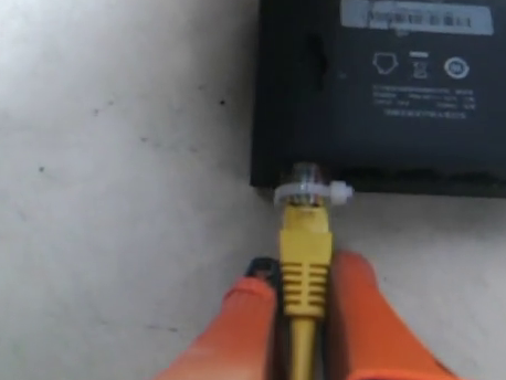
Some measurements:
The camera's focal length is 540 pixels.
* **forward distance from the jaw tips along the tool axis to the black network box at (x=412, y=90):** 2 cm
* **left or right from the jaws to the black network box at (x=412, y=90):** Right
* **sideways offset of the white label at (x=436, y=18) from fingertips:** 3 cm to the right
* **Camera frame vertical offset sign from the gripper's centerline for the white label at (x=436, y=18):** Up
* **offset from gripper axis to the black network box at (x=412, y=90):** 2 cm to the right, 4 cm up
